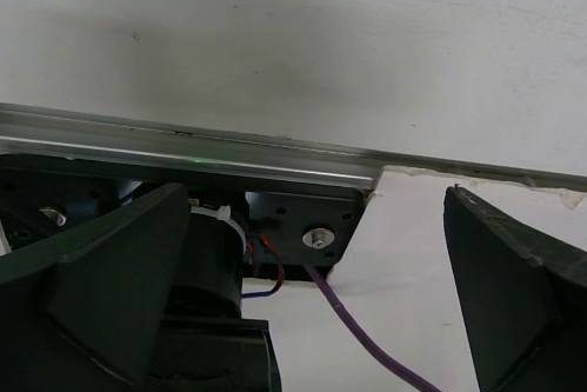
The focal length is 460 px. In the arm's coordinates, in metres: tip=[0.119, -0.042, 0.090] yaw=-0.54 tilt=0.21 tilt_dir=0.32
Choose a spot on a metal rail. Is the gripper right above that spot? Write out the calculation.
Metal rail: at (7, 128)
Going straight down, the gripper lands at: (294, 62)
Error right in the picture ≈ -0.140 m
Error up in the picture ≈ -0.028 m
Picture right, in the arm's axes = (cos(yaw), sin(yaw)) = (cos(-0.54), sin(-0.54)) = (0.858, -0.514)
Picture up, in the arm's axes = (-sin(yaw), cos(yaw)) = (0.514, 0.858)
Move = error right * picture right + error up * picture up = -0.140 * (0.858, -0.514) + (-0.028) * (0.514, 0.858) = (-0.135, 0.048) m
Goal = tip + move = (0.119, -0.042) + (-0.135, 0.048) = (-0.016, 0.006) m
Distance to move = sqrt((-0.135)^2 + 0.048^2) = 0.143 m
Lined up (within 0.02 m)? 0.143 >= 0.02, so no
